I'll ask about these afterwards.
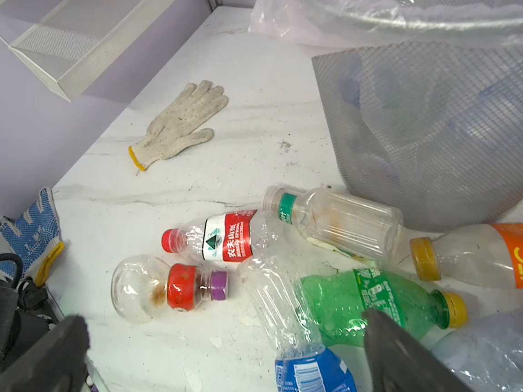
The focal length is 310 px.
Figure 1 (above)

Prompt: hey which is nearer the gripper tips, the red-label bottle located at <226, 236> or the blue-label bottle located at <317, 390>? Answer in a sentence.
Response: Closer one's the blue-label bottle.

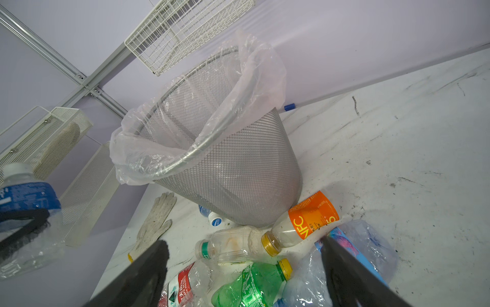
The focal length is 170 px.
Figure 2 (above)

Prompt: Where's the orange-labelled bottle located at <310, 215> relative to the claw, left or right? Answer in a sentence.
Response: Pretty sure it's right.

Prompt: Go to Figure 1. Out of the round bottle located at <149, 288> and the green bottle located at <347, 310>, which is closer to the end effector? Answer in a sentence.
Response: Go with the green bottle.

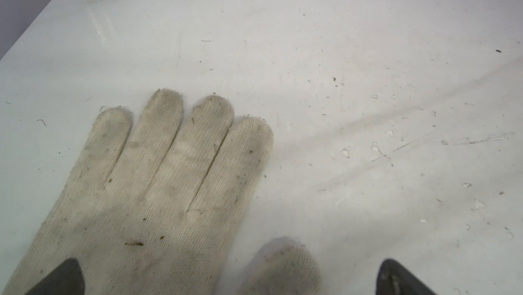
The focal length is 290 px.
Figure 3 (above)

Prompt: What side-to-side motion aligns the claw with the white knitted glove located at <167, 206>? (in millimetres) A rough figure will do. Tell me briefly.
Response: 35 mm left, roughly.

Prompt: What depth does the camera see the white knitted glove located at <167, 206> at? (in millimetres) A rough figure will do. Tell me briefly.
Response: Around 162 mm.

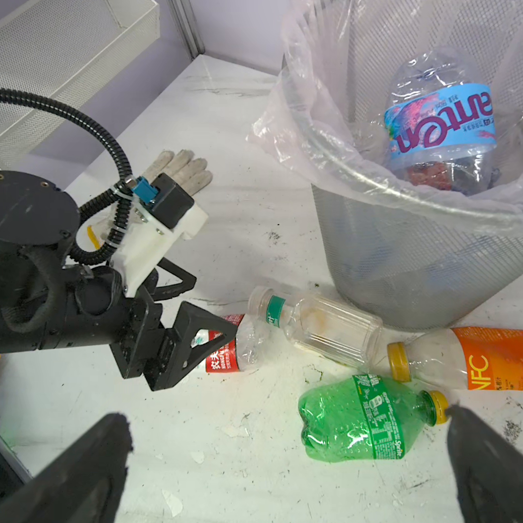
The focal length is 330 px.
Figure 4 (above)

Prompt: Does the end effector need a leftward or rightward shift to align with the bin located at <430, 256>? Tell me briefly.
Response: Right.

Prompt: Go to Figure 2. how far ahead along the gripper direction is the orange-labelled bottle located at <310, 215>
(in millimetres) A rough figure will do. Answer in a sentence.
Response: The orange-labelled bottle located at <310, 215> is 154 mm ahead.

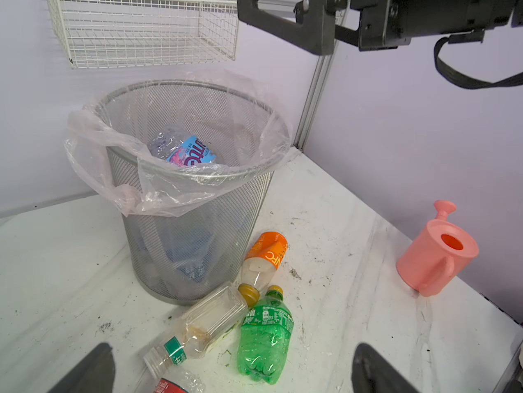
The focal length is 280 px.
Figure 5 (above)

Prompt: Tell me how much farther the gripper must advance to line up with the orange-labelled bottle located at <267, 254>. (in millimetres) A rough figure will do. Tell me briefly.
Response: 364 mm ahead.

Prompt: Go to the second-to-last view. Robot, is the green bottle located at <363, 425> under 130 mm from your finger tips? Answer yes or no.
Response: No.

